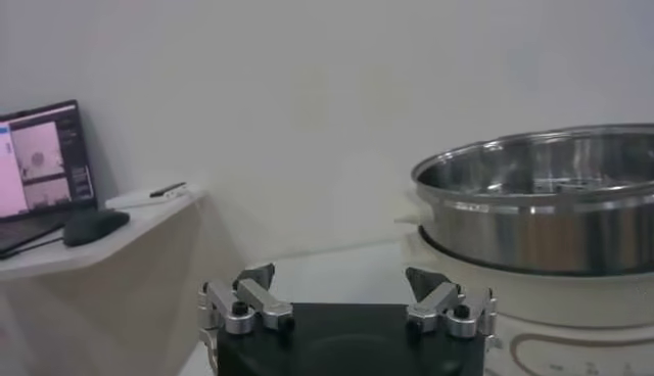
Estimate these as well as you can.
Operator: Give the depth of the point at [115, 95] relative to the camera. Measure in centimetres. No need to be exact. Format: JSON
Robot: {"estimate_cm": 74}
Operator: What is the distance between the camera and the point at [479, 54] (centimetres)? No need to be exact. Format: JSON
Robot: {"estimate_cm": 65}
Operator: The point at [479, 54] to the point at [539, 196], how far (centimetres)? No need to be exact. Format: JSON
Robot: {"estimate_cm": 48}
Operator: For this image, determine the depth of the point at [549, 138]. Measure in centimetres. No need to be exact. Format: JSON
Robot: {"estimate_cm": 47}
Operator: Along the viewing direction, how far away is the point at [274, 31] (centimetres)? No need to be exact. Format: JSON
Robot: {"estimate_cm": 68}
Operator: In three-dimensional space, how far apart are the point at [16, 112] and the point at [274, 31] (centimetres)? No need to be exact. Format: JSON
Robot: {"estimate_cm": 62}
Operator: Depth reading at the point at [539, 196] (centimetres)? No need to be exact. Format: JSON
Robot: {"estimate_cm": 28}
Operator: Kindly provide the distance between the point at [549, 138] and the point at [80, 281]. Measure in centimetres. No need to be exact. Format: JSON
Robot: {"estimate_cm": 110}
